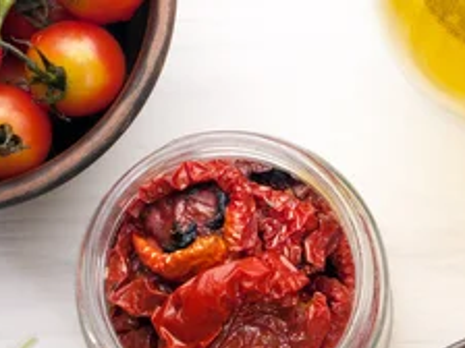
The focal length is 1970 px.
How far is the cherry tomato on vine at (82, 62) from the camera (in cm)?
54.7
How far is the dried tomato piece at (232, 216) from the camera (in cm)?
53.2
